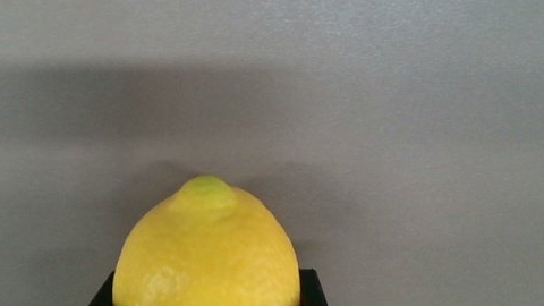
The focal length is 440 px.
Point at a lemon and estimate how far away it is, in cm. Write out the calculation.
Pixel: (207, 278)
Endpoints: (113, 287), (298, 287)
Size in pixels = 298 - 113 = 185 px
Actual size: about 5.8 cm
Depth = focal length * actual size / size in pixels = 440 * 5.8 / 185 = 13.8 cm
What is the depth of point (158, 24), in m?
0.168
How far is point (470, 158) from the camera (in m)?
0.178
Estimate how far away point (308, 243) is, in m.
0.185
